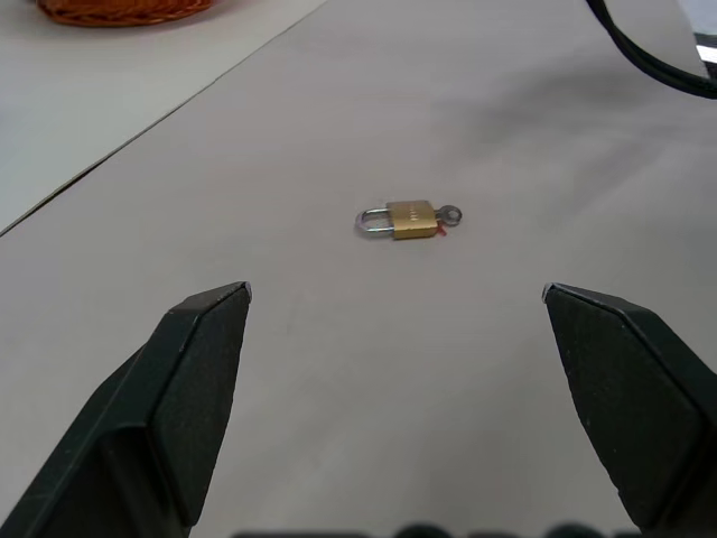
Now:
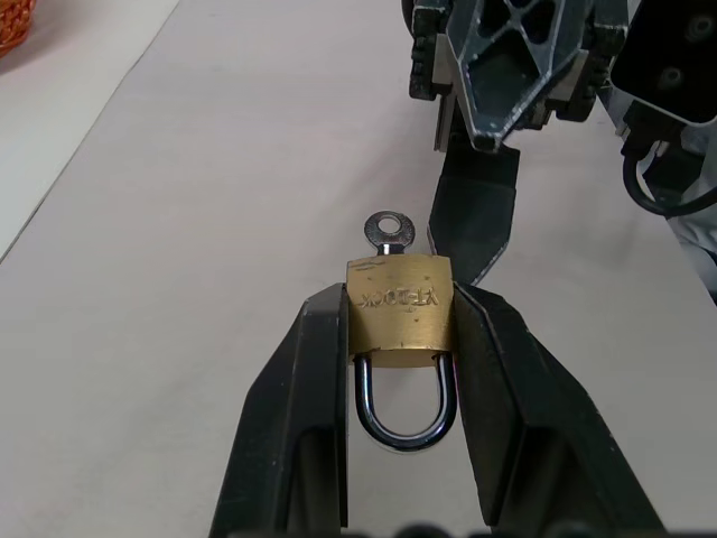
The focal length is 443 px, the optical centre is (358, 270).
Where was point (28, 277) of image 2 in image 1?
[157, 141]
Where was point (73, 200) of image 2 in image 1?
[207, 102]
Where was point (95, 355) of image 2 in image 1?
[185, 197]
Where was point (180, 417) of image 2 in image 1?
[232, 250]
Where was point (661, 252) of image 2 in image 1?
out of view
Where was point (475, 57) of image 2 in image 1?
moved
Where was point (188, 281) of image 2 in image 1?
[273, 168]
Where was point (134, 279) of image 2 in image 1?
[233, 158]
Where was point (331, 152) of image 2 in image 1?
[426, 108]
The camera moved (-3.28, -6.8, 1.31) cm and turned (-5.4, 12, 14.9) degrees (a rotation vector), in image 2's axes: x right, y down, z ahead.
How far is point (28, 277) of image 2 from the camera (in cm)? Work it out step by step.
In image 1: (157, 141)
Lens distortion: small
Corrected for the turn = (157, 141) rotated by (5.4, -12, -14.9) degrees = (-15, 153)
Disparity in y = 153 - 277 = -124 px
Pixels from centre = 153 - 270 = -117 px
Depth = (focal length * move down - pixels from centre * move ahead) / disparity = (443 * (-6.8) - (-117) * 1.31) / (-124) = (-3012.4 - (-153.27)) / (-124) = -2859.13 / (-124) = 23.1 cm
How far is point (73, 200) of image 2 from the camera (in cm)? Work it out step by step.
In image 1: (207, 102)
Lens distortion: small
Corrected for the turn = (207, 102) rotated by (5.4, -12, -14.9) degrees = (33, 95)
Disparity in y = 95 - 200 = -105 px
Pixels from centre = 95 - 270 = -175 px
Depth = (focal length * move down - pixels from centre * move ahead) / disparity = (443 * (-6.8) - (-175) * 1.31) / (-105) = (-3012.4 - (-229.25)) / (-105) = -2783.15 / (-105) = 26.5 cm
